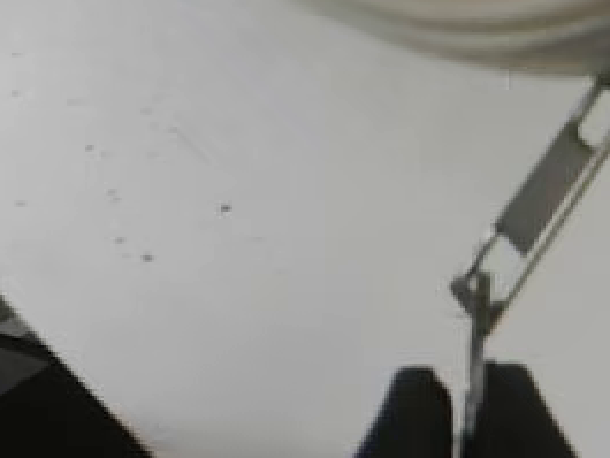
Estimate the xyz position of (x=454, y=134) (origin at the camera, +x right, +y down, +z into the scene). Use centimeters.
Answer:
(3.2, -2.1, 24.5)

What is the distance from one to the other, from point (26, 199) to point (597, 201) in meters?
0.148

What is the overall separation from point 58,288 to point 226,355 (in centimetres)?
5.0

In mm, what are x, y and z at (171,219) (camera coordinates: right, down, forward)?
(-32, -2, 281)

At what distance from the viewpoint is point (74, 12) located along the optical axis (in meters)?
0.290

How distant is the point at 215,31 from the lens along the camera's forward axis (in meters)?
0.272

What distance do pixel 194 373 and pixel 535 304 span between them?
0.088 m

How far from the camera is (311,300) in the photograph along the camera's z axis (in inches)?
10.40

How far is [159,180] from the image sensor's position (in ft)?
0.924

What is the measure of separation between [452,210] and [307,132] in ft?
0.130

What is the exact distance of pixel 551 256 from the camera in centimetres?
23.6

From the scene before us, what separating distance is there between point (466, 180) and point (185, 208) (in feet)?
0.237

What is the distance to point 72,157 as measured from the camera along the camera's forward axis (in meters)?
0.293

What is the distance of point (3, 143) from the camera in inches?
11.93

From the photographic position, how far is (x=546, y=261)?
0.237m

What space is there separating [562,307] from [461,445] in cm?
13.7

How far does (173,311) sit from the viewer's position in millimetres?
282

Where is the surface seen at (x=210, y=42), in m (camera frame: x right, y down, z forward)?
(-0.022, -0.044, 0.273)
